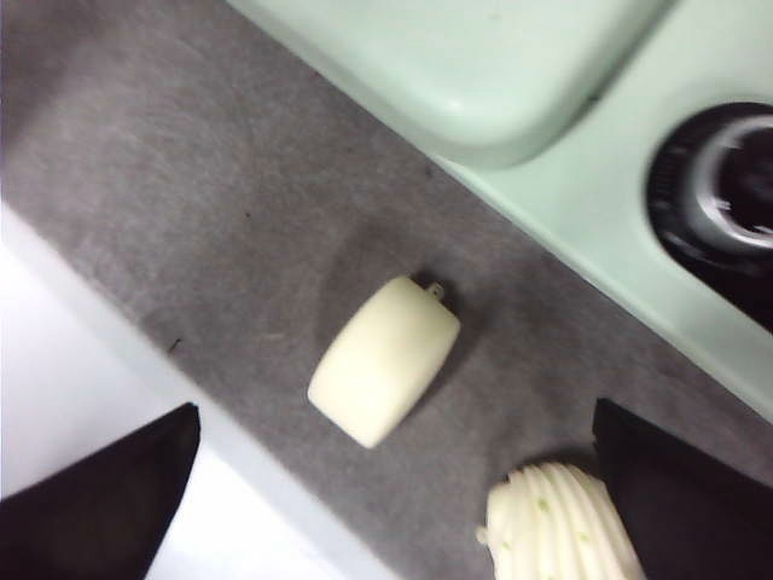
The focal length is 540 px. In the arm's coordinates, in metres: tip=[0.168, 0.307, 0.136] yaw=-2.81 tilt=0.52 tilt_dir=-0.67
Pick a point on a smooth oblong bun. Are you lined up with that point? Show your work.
Smooth oblong bun: at (383, 358)
Where the gripper would land: (474, 375)
Gap right in the image ≈ -0.025 m
Gap up in the image ≈ 0.010 m
Image right, in the arm's axes = (cos(yaw), sin(yaw)) = (cos(-2.81), sin(-2.81)) = (-0.946, -0.326)
Image up, in the arm's axes = (-sin(yaw), cos(yaw)) = (0.326, -0.946)
Move = gap right · image right + gap up · image up = -0.025 · (-0.946, -0.326) + 0.010 · (0.326, -0.946) = (0.027, -0.001) m
New position = tip + move = (0.168, 0.307) + (0.027, -0.001) = (0.195, 0.306) m
Distance to move = √(0.027² + (-0.001)²) = 0.027 m
Lined up (within 0.02 m)? 0.027 ≥ 0.02, so no
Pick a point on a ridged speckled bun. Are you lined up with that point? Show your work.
Ridged speckled bun: at (558, 525)
Where the gripper would land: (474, 375)
Gap right in the image ≈ 0.033 m
Gap up in the image ≈ -0.047 m
Image right, in the arm's axes = (cos(yaw), sin(yaw)) = (cos(-2.81), sin(-2.81)) = (-0.946, -0.326)
Image up, in the arm's axes = (-sin(yaw), cos(yaw)) = (0.326, -0.946)
Move = gap right · image right + gap up · image up = 0.033 · (-0.946, -0.326) + (-0.047) · (0.326, -0.946) = (-0.047, 0.034) m
New position = tip + move = (0.168, 0.307) + (-0.047, 0.034) = (0.121, 0.341) m
Distance to move = √((-0.047)² + 0.034²) = 0.058 m
Lined up (within 0.02 m)? 0.058 ≥ 0.02, so no
